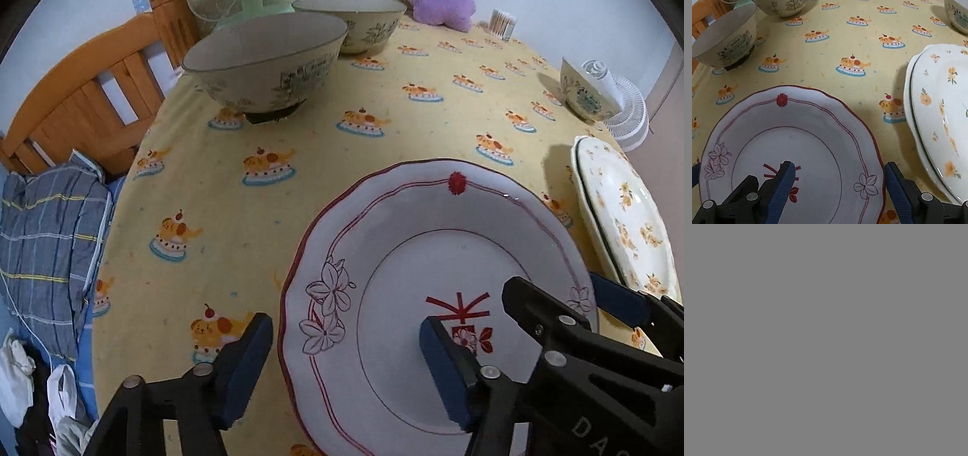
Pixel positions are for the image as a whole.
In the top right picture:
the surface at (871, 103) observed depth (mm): 170
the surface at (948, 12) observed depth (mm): 213
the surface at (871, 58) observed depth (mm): 201
